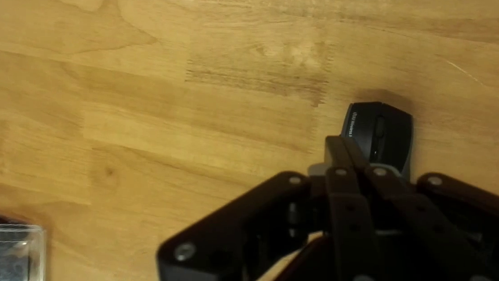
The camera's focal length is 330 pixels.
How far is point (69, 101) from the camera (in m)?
0.352
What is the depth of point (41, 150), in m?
0.371
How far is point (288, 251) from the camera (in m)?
0.120
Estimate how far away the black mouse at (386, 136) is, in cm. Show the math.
True size ≈ 5.8 cm
Endpoints: (346, 117), (411, 148)
Apparent size = sqrt((411 - 346)^2 + (148 - 117)^2) = 72 px
Depth = focal length * true size / apparent size = 330 * 5.8 / 72 = 26.6 cm
